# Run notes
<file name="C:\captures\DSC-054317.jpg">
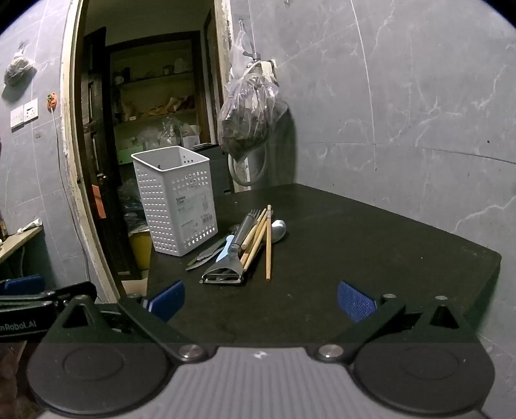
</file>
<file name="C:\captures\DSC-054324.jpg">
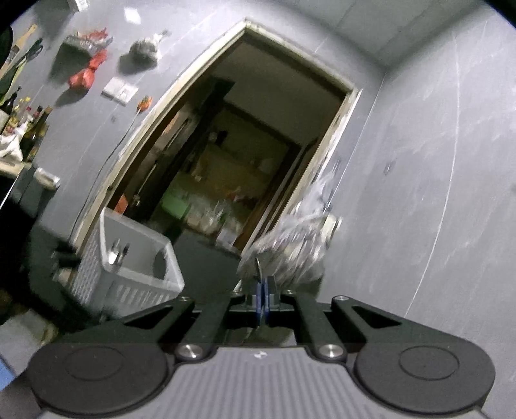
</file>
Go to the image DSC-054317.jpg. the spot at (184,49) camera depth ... 172.9 centimetres
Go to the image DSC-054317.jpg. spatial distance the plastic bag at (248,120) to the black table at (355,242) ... 49.8 centimetres
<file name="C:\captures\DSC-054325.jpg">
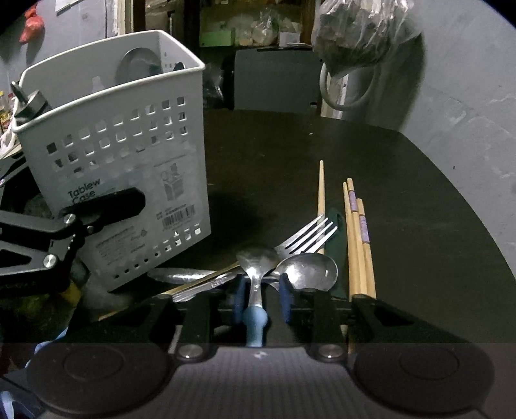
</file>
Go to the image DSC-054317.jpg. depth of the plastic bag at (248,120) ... 66.7 centimetres
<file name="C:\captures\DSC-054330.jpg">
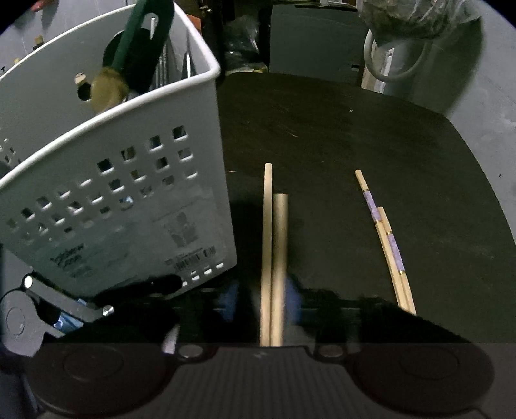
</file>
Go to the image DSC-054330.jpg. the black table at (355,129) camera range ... 28.9 centimetres
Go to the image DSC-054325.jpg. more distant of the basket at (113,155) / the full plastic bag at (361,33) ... the full plastic bag
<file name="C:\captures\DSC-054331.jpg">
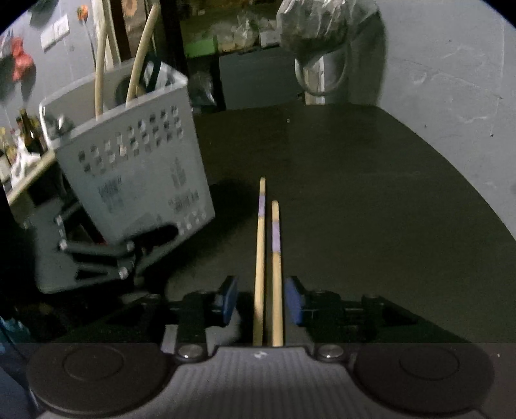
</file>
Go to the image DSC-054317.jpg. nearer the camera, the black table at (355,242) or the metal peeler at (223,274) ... the metal peeler
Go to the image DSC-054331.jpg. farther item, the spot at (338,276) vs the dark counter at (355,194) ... the dark counter at (355,194)
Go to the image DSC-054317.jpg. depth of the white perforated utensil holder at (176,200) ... 34.3 centimetres
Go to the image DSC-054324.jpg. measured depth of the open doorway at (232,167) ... 218.4 centimetres
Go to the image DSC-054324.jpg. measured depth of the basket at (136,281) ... 21.5 centimetres
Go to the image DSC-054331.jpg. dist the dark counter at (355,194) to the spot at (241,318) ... 18.3 centimetres
